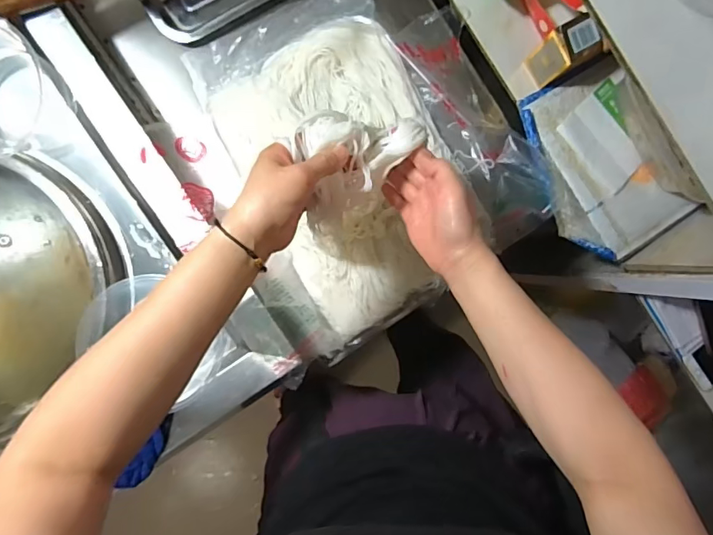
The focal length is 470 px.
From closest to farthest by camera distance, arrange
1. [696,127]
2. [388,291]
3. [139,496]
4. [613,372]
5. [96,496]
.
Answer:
[96,496], [696,127], [388,291], [613,372], [139,496]

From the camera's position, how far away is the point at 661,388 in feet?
3.636

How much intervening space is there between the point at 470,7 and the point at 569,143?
232 millimetres

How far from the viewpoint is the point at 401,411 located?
495 mm

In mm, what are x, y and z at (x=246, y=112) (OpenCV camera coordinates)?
(-138, -199, 624)

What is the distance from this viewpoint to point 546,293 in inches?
42.23

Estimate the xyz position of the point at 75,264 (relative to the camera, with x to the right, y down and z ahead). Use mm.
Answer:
(-302, -4, 542)

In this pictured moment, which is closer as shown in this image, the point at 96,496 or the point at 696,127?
the point at 96,496

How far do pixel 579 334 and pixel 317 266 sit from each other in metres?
0.734

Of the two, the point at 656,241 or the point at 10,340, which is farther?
the point at 656,241

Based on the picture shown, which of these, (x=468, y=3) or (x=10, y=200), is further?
(x=468, y=3)

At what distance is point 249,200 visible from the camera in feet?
1.210

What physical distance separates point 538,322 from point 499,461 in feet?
0.538

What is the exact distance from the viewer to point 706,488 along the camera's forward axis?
1045 millimetres

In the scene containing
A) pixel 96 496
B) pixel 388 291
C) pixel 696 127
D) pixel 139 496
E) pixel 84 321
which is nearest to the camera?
pixel 96 496

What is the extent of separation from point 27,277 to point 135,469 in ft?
0.772

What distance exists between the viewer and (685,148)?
41.1 centimetres

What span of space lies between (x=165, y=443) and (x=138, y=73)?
463 mm

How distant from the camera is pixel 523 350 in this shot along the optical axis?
0.368m

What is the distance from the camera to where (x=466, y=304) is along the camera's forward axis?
0.410 meters

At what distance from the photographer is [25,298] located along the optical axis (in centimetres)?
53.1

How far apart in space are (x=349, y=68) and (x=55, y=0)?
333 millimetres

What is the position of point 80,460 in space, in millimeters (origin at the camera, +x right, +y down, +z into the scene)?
(-174, 123, 320)
